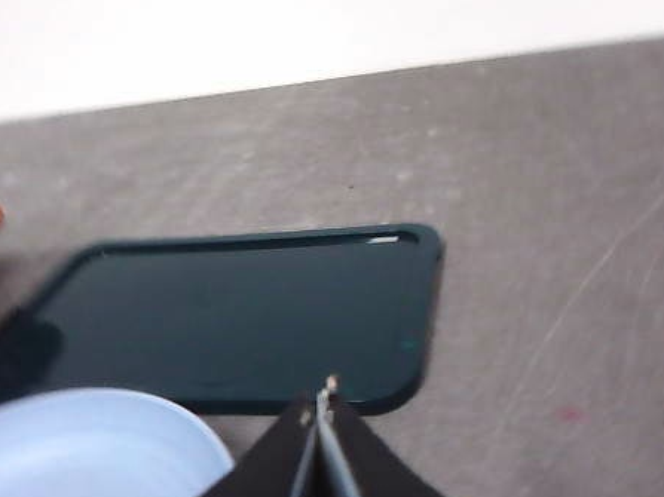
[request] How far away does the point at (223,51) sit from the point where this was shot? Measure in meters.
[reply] 0.777 m
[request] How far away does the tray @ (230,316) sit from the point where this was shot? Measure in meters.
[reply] 0.376 m
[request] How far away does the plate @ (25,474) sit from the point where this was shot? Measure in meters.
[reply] 0.304 m
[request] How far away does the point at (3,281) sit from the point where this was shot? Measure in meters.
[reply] 0.480 m
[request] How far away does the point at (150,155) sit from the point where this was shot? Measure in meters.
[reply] 0.659 m
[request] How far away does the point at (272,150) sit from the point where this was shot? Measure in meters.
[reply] 0.606 m
